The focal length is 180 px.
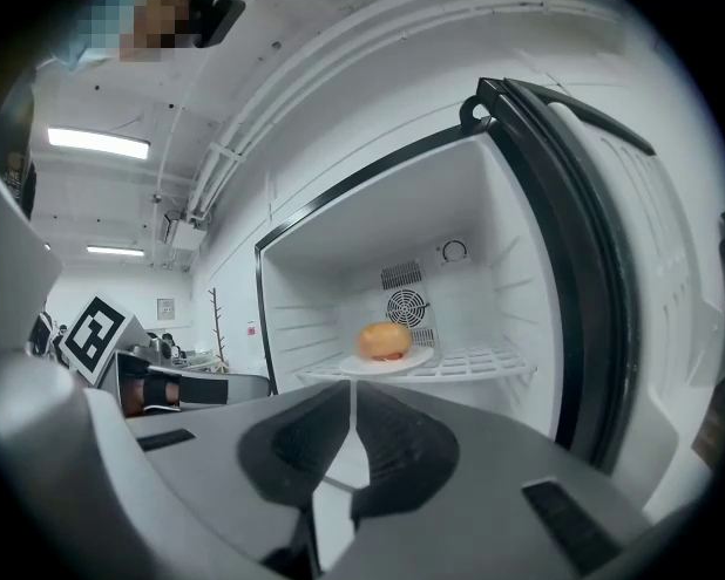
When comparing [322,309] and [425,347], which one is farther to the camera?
[322,309]

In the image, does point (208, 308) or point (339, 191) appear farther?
point (208, 308)

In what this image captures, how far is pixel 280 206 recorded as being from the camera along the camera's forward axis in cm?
140.6

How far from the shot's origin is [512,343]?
0.21 m

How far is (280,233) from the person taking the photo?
264 millimetres

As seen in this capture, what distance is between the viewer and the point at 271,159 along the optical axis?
61.05 inches

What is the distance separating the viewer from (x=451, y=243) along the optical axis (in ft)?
1.07

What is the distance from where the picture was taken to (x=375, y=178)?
0.18m

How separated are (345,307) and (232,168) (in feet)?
7.01

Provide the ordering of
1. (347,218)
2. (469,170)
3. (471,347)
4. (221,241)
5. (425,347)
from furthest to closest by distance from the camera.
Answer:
1. (221,241)
2. (425,347)
3. (471,347)
4. (347,218)
5. (469,170)

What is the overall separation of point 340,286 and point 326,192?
0.27 metres

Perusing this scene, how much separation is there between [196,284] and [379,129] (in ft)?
13.32

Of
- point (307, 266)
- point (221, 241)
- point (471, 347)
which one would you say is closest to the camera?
point (471, 347)

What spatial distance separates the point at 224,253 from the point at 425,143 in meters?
2.68

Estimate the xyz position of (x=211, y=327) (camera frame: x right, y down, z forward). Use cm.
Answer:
(-212.8, 52.8, 200.6)

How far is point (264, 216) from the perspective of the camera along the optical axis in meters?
1.51

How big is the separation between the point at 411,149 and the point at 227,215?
287.4cm

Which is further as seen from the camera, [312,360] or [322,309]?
[322,309]

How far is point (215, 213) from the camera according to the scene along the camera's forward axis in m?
2.33

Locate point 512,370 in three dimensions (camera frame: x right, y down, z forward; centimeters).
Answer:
(15.1, 8.0, 13.9)

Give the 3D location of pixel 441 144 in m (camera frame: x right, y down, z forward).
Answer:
(0.082, -0.149, 0.144)

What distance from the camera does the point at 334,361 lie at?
357 millimetres

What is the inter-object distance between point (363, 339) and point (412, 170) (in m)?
0.24
